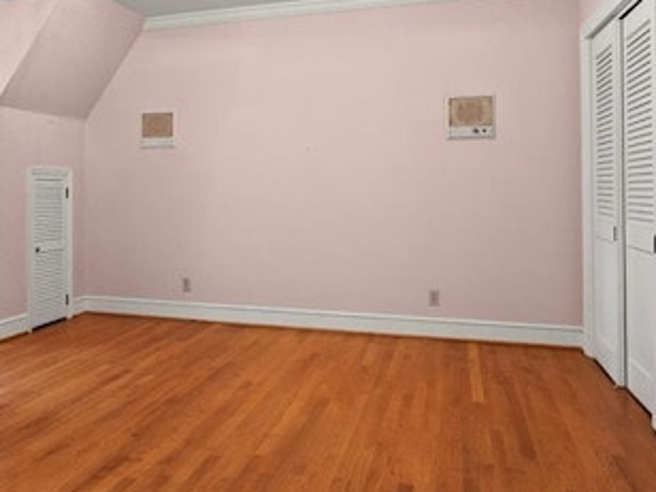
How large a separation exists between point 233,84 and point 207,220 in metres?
1.31

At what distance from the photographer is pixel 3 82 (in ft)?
14.9

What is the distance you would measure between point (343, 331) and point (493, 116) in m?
2.19

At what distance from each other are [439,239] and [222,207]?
6.45 ft

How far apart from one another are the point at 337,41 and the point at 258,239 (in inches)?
75.3

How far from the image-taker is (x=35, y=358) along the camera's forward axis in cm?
433

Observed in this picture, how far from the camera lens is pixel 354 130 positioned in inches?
214

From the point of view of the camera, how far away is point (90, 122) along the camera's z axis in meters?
5.89

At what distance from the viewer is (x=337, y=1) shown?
5332 millimetres

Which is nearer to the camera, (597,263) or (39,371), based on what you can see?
(39,371)

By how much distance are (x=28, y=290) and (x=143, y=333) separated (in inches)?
43.4

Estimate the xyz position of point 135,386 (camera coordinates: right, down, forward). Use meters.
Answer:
(-1.25, 0.90, 3.83)

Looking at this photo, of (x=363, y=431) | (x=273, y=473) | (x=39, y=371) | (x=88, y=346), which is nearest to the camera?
(x=273, y=473)

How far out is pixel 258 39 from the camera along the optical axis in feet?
18.2

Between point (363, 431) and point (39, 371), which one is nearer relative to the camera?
point (363, 431)

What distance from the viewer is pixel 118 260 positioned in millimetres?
5939

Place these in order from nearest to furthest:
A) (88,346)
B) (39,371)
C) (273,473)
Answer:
(273,473)
(39,371)
(88,346)

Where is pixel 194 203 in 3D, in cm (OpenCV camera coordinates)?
(-130, -41, 576)

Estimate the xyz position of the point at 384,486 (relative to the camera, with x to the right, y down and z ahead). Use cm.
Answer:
(21, 100, 272)

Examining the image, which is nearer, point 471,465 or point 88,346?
point 471,465

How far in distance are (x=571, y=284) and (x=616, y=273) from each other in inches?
40.1

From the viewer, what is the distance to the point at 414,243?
5.40m

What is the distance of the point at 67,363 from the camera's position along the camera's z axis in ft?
14.0
